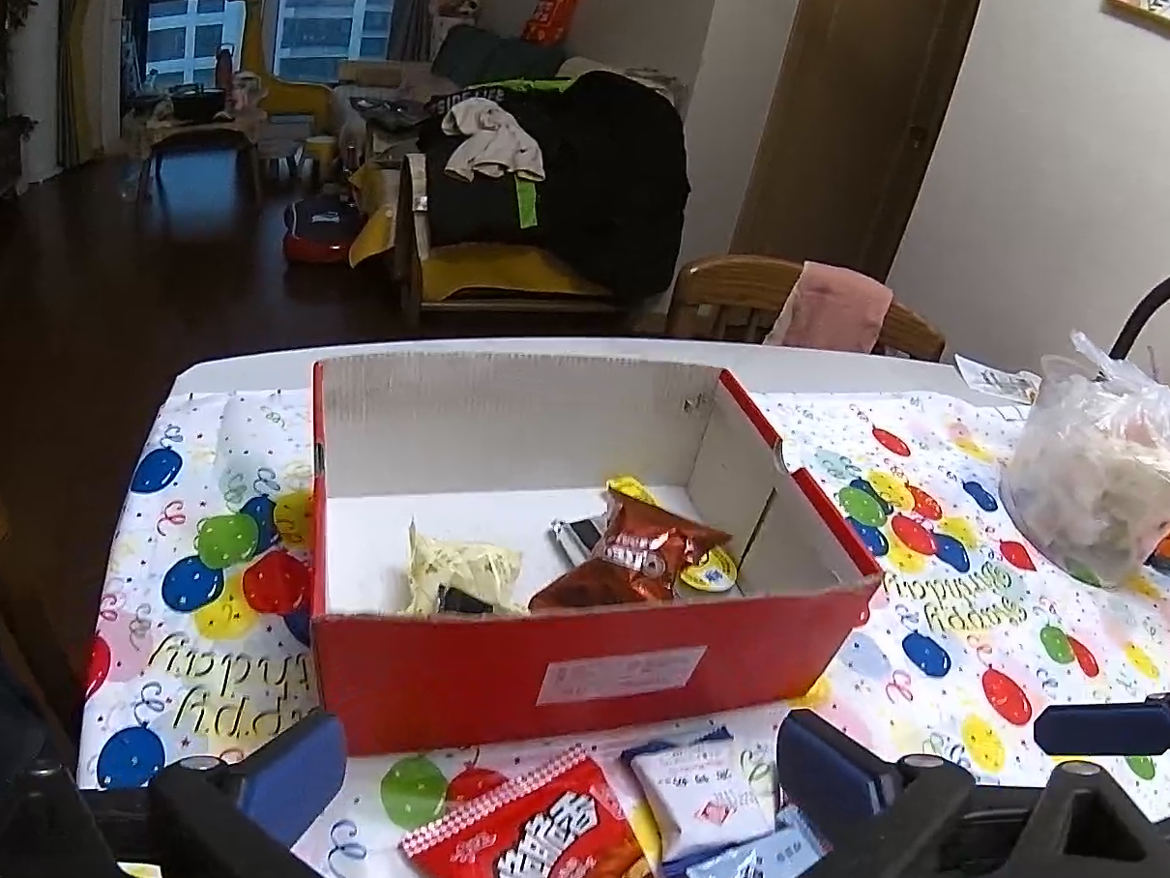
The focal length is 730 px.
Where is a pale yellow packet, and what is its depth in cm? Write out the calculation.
Pixel: (460, 570)
Opposite edges: (406, 569), (515, 583)
Size in pixels = √((515 − 406)² + (583 − 569)²) = 110 px
Actual size ≈ 6.1 cm
Depth = focal length × actual size / size in pixels = 730 × 6.1 / 110 = 40.5 cm
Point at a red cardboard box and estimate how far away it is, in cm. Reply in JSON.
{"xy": [600, 666], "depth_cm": 33.0}
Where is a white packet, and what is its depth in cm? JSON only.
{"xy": [702, 787], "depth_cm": 35.0}
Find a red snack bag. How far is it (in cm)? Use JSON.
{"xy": [547, 855], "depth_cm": 29.9}
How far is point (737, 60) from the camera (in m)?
1.87
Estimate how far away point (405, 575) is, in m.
0.44
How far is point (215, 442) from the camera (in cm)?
50.2
